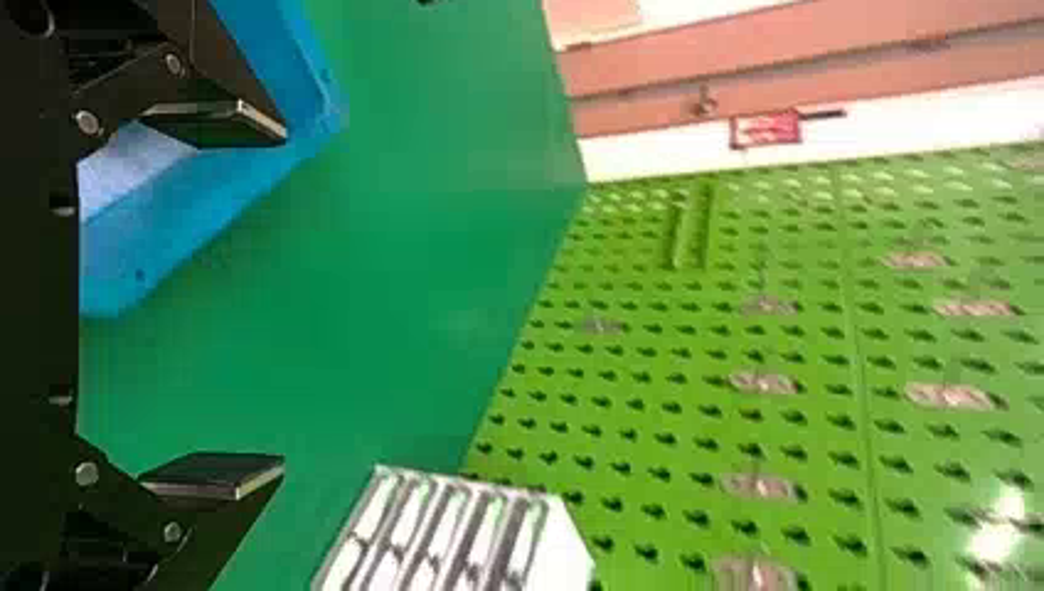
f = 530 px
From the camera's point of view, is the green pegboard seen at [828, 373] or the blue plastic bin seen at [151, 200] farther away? green pegboard
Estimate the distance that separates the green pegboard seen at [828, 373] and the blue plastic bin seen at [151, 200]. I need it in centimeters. 73.4
